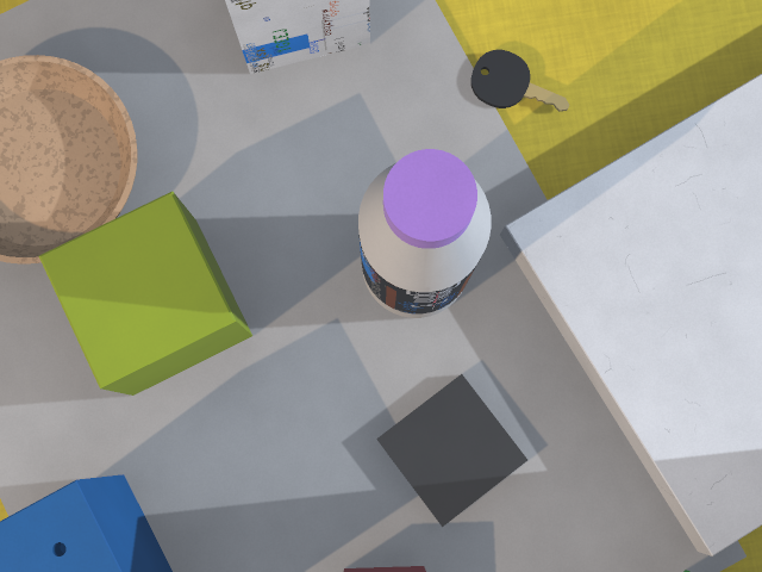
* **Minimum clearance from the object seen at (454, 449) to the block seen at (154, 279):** 69 mm
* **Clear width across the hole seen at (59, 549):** 5 mm
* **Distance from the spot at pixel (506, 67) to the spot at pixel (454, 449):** 172 mm
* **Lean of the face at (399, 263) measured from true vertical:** 22 deg
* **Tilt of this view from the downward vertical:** 9 deg
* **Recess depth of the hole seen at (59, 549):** 9 mm
